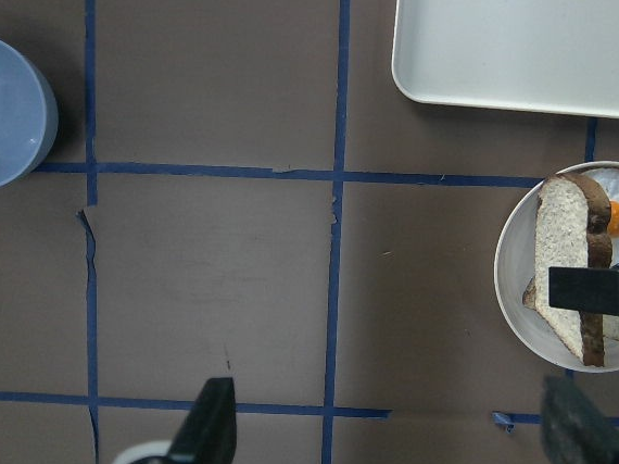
Before grasping, the arm should get the tray @ (535, 28) into the image centre. Should the camera yaw left or right? Answer: Right
Seen from the wrist camera, if a straight sideways move brings the gripper against the bread @ (572, 239), which side of the bread @ (572, 239), right or left, gets touched? Answer: Left
In which direction, right or left, would the bread @ (572, 239) travel across the frame if it were taken away from the middle? Answer: Right
To set a cup down as far from the tray @ (535, 28) as possible, which side of the image should it go on, left or right? Answer: Left
